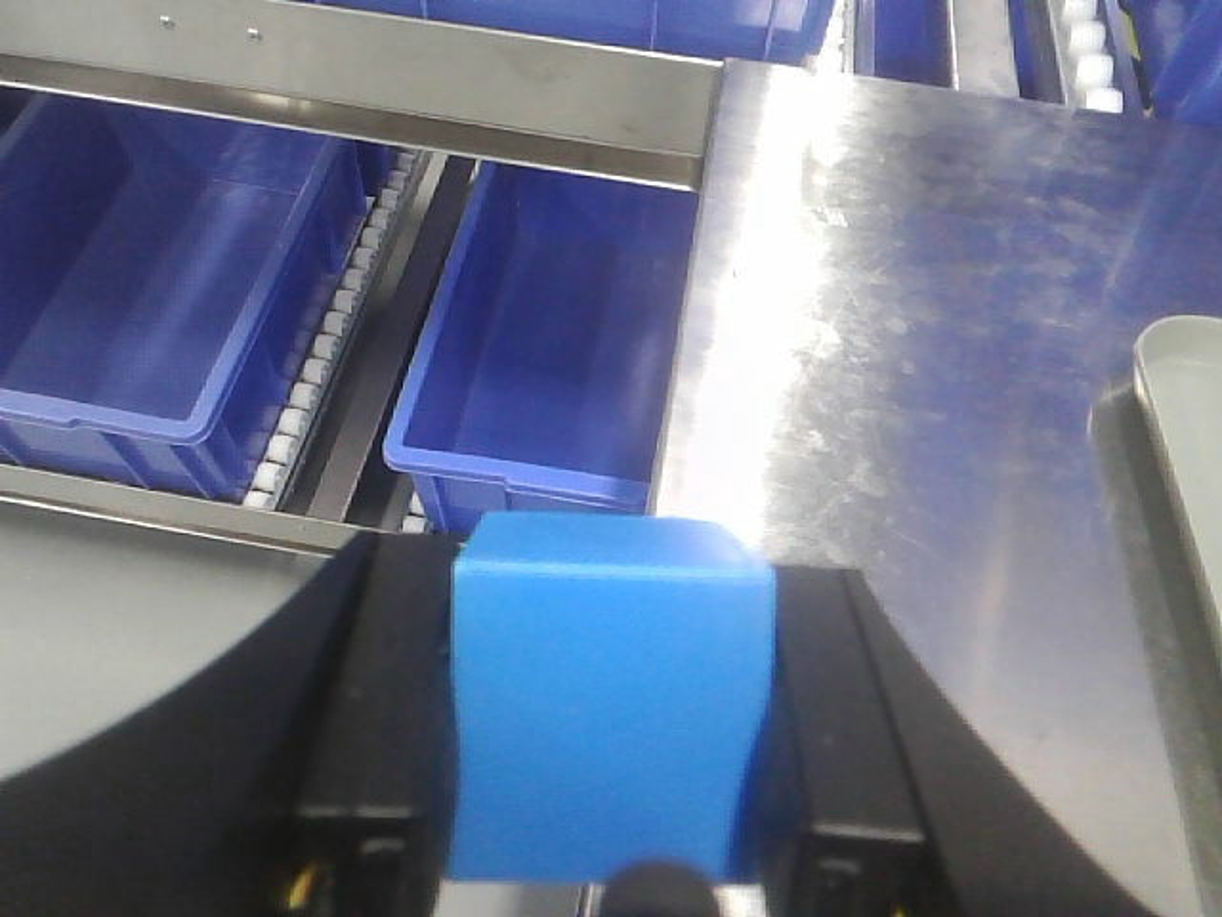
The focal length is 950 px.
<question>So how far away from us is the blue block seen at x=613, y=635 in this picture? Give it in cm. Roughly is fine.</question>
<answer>About 9 cm</answer>
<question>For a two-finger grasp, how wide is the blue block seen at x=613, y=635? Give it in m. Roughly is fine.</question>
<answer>About 0.03 m</answer>
